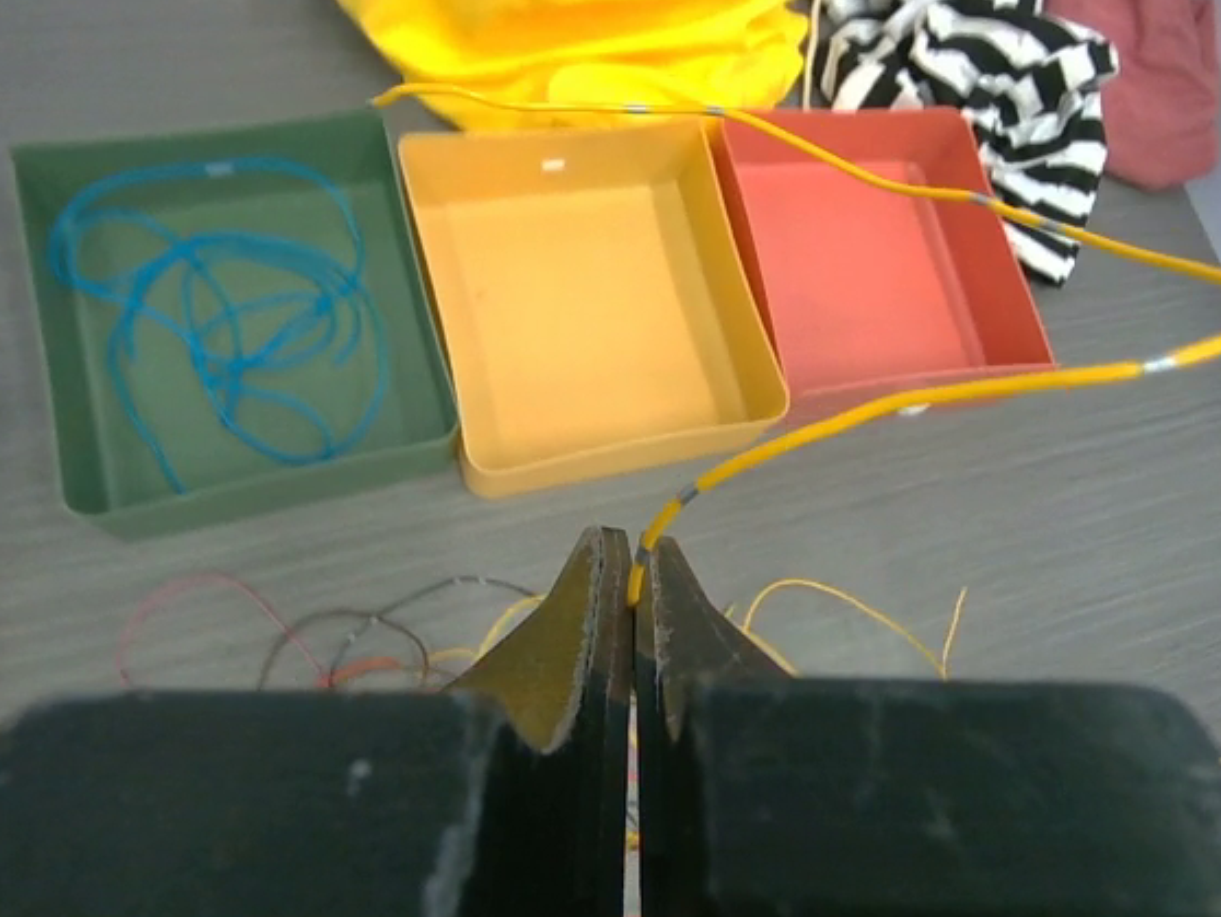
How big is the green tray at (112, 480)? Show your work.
Real size ≈ 20.4 cm
Edge pixels: (211, 132), (268, 511)
Apparent size = sqrt((268 - 211)^2 + (511 - 132)^2) = 383 px
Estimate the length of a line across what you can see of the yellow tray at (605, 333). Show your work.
Real size ≈ 20.2 cm
Edge pixels: (564, 130), (632, 469)
Apparent size = sqrt((632 - 564)^2 + (469 - 130)^2) = 346 px
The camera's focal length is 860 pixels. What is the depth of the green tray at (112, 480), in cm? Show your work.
Depth = focal length * real size / apparent size = 860 * 20.4 / 383 = 45.8 cm
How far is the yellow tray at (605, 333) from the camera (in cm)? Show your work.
Depth = focal length * real size / apparent size = 860 * 20.2 / 346 = 50.2 cm
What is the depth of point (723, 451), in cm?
52.5
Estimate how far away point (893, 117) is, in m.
0.57
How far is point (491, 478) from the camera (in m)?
0.44
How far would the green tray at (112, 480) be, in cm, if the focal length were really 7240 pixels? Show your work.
Depth = focal length * real size / apparent size = 7240 * 20.4 / 383 = 385.6 cm
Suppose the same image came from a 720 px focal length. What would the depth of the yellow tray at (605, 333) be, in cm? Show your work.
Depth = focal length * real size / apparent size = 720 * 20.2 / 346 = 42.0 cm
